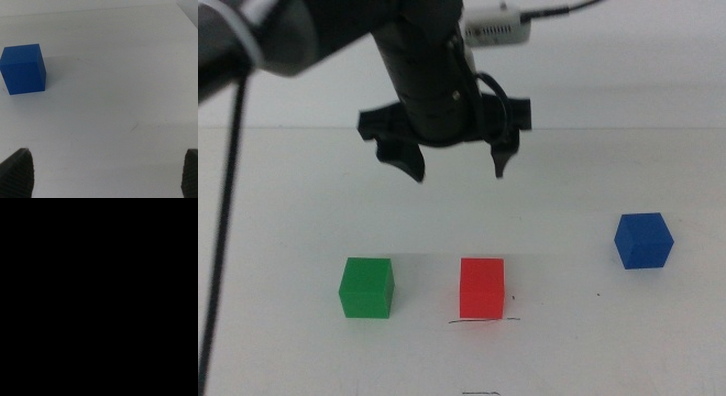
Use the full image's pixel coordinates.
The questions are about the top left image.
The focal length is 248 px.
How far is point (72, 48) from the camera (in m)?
0.46
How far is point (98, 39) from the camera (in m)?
0.49
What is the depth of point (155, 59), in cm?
41.9
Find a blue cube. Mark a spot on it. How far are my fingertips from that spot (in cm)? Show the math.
Where the fingertips would meet: at (109, 164), depth ~ 11.9 cm
Blue cube: at (22, 68), depth ~ 34.2 cm
Ahead = object depth - fingertip depth = 34.2 - 11.9 = 22.3 cm
Right of the fingertips ~ -10.7 cm
Down from the fingertips ~ -7.3 cm
Straight-line distance = sqrt(ahead**2 + right**2 + down**2) = sqrt(22.3**2 + (-10.7)**2 + (-7.3)**2) = 25.8 cm
